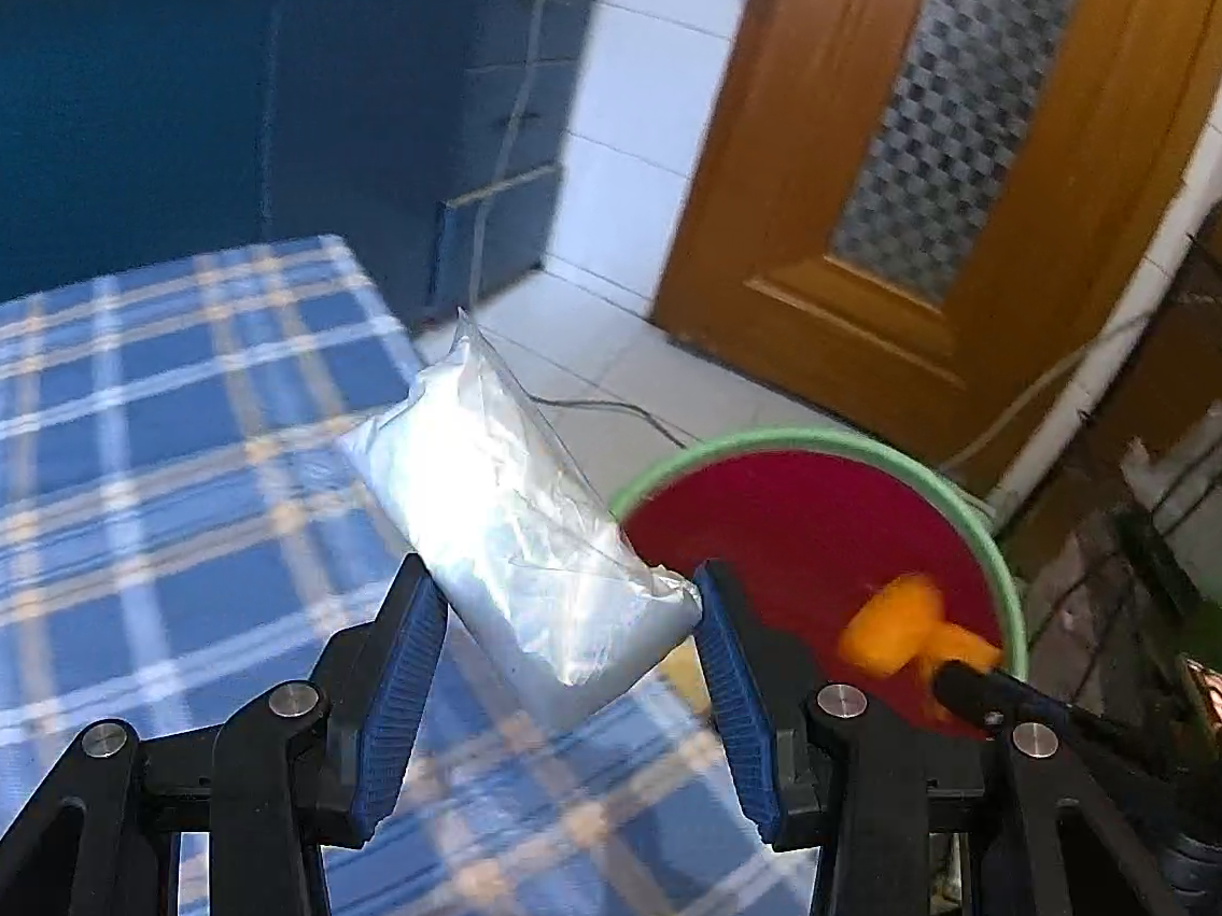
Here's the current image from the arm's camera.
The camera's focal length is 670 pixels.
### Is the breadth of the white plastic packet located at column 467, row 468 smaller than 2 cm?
No

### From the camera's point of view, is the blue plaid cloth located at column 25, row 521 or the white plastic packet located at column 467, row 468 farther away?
The blue plaid cloth

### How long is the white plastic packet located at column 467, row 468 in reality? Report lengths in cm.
6.3 cm

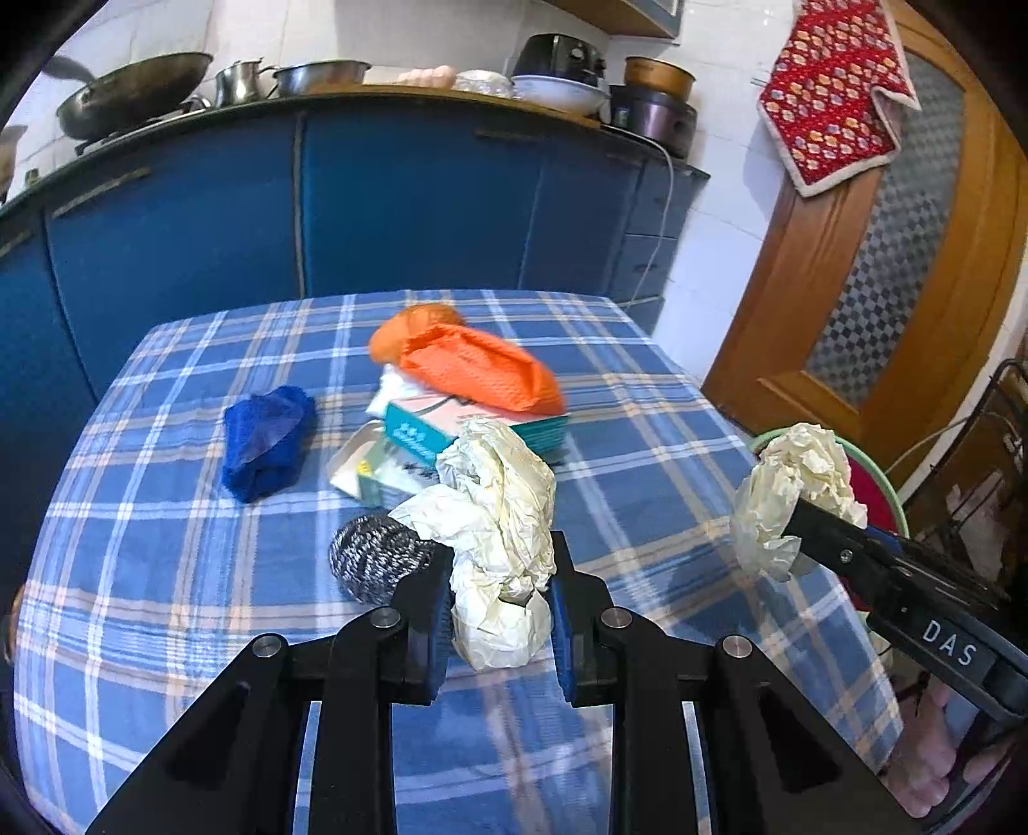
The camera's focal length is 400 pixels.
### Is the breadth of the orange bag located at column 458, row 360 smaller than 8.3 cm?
Yes

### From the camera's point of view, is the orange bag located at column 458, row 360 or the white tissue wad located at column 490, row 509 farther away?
The orange bag

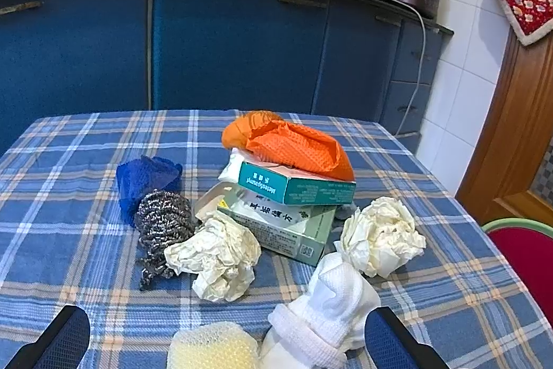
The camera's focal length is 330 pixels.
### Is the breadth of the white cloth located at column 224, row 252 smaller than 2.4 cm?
No

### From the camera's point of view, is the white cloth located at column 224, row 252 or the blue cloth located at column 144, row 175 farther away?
The blue cloth

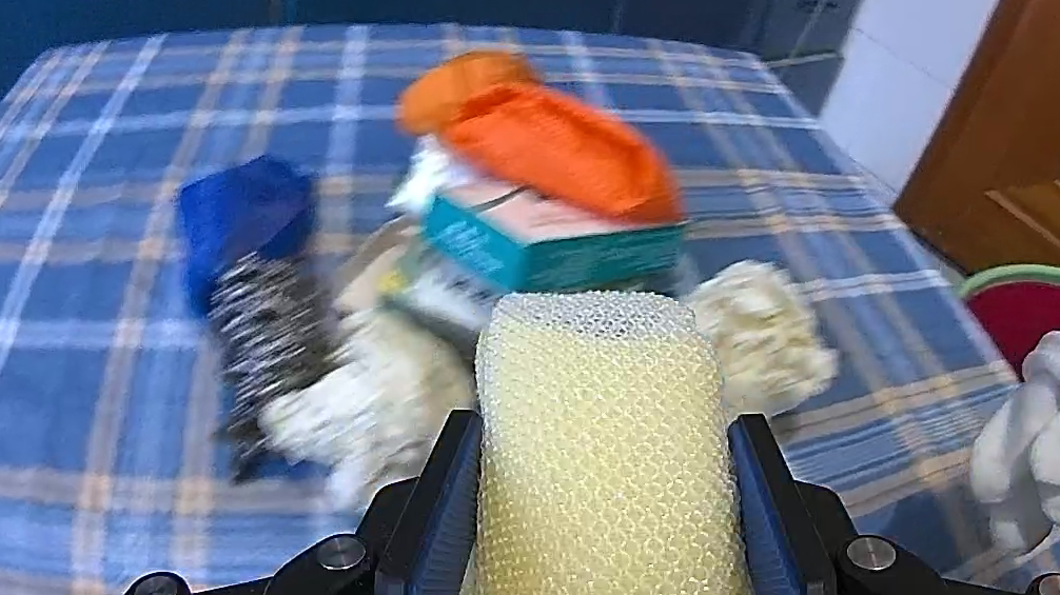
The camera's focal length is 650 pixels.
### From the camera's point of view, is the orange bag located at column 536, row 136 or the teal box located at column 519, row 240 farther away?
The orange bag

